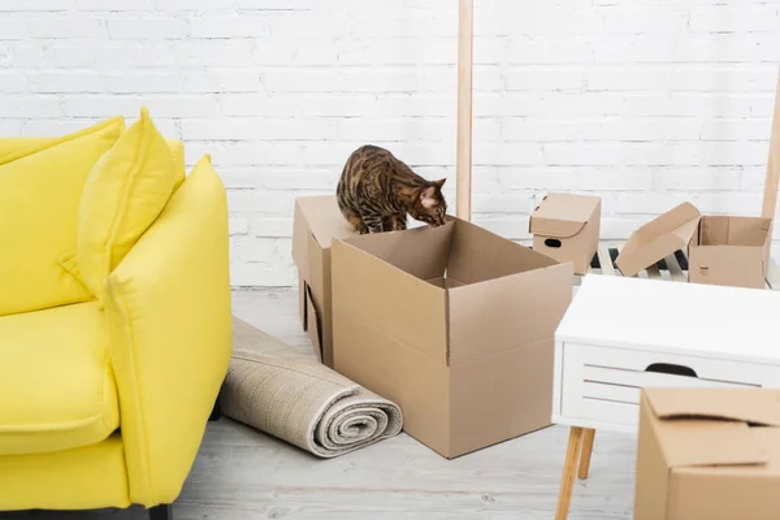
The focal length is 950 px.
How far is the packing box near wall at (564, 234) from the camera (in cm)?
270.9
